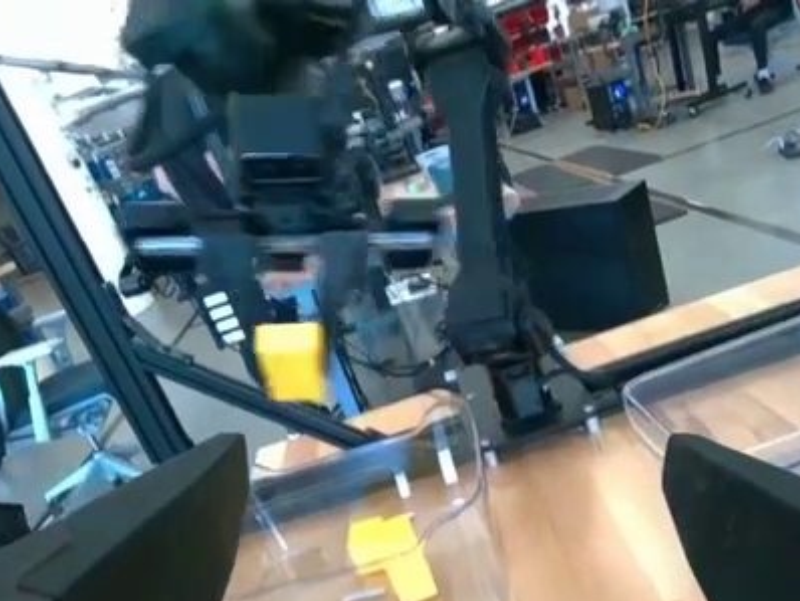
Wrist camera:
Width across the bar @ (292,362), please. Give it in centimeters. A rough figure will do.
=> 3
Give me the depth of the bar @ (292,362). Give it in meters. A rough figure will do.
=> 0.33
